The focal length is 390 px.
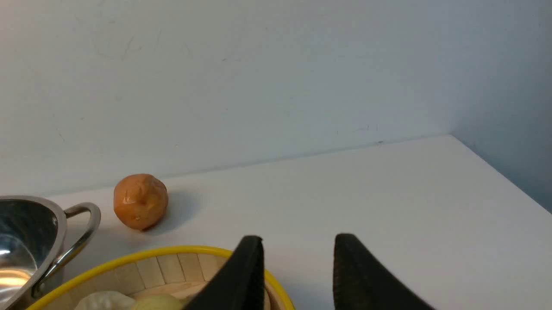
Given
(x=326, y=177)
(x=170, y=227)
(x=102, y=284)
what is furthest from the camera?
(x=326, y=177)

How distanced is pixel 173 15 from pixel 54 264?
323 millimetres

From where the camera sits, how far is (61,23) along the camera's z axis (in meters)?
0.489

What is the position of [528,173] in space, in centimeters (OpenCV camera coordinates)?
(40.7, 2.0, 65.6)

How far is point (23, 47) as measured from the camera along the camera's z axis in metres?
0.498

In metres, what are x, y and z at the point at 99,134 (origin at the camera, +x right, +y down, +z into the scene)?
(-0.264, -0.039, 0.562)

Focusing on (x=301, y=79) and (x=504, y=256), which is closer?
(x=504, y=256)

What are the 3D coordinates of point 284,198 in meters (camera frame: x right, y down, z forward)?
(0.001, 0.047, 0.503)

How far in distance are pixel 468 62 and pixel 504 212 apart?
9.38 inches

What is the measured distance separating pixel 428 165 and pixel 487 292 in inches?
8.76

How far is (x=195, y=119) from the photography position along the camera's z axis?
0.564 meters

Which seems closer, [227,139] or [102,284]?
[102,284]

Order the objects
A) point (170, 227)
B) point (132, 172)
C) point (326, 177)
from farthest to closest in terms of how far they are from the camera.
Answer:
point (132, 172) > point (326, 177) > point (170, 227)

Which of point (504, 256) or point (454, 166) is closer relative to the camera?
point (504, 256)

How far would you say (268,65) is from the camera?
537 millimetres

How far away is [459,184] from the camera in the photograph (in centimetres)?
47.9

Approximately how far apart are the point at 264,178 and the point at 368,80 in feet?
0.667

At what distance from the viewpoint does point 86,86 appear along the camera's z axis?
529mm

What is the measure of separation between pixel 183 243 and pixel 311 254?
0.488ft

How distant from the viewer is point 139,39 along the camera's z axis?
0.507 m

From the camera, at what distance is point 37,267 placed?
1.386 feet

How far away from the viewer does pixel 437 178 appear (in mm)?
499

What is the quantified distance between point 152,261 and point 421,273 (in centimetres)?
24.5
